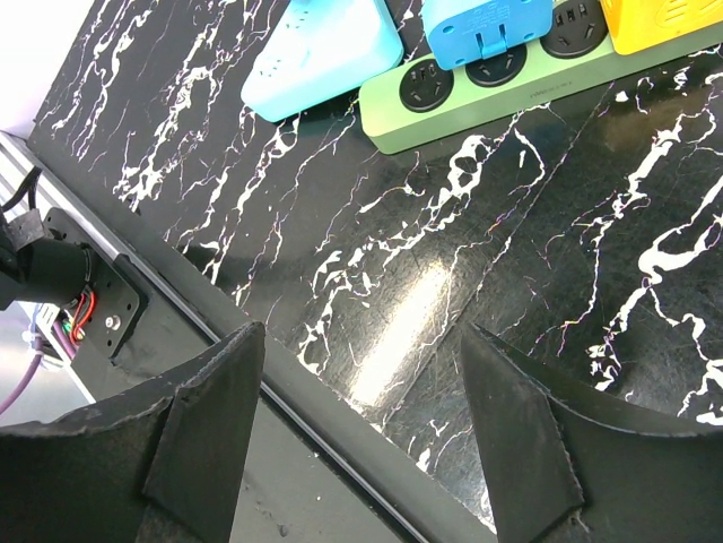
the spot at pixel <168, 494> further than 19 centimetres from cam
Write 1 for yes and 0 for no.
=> 0
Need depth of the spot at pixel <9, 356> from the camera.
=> 49.8 centimetres
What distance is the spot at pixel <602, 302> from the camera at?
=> 24.9 centimetres
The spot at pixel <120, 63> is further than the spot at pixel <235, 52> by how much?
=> 8.0 centimetres
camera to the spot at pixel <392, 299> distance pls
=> 30.4 centimetres
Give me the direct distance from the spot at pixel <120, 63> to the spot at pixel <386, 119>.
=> 37.5 centimetres
